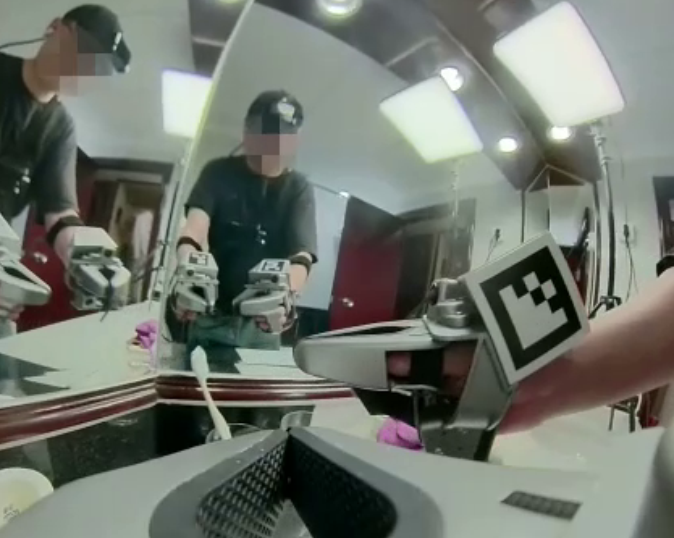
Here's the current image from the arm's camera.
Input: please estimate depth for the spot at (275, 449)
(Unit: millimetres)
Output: 76 mm
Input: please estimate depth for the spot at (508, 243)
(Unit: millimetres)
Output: 1519 mm
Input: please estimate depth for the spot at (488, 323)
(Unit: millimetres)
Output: 120 mm
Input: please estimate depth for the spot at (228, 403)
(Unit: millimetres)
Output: 266 mm
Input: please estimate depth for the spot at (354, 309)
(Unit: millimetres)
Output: 2030 mm
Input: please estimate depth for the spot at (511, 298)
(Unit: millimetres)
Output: 121 mm
